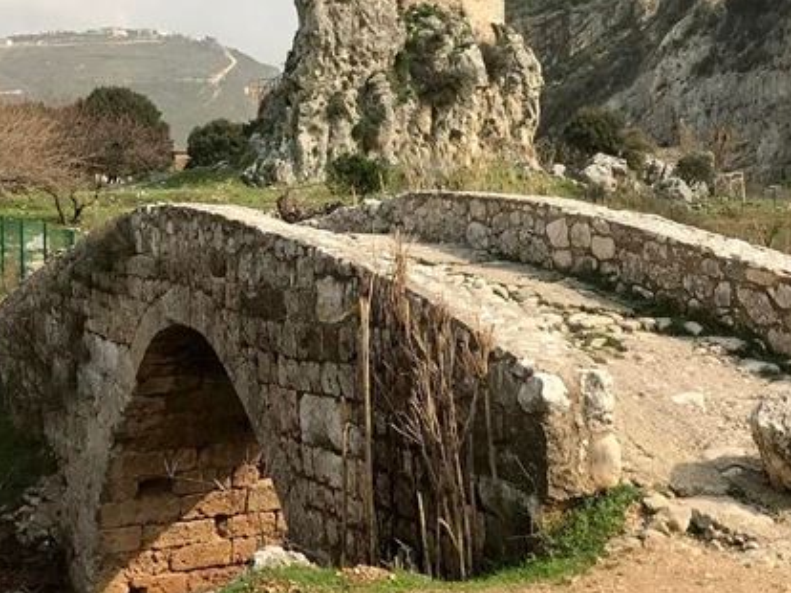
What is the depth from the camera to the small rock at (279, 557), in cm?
548.4
